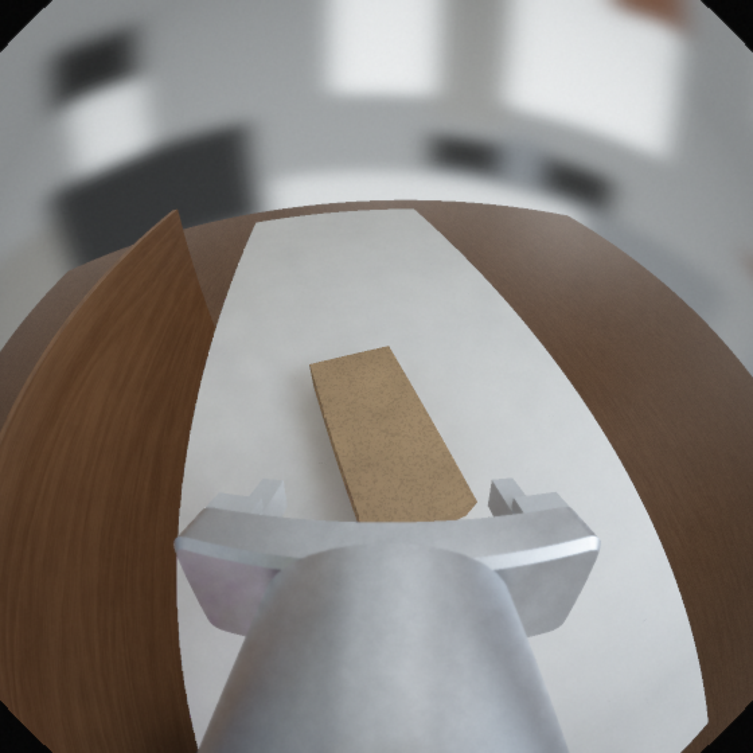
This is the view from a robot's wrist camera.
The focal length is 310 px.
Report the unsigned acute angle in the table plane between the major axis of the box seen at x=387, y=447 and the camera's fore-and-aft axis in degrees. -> Approx. 21 degrees
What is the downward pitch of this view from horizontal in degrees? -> Approx. 47 degrees
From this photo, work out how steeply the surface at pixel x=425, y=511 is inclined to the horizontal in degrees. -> Approx. 0 degrees
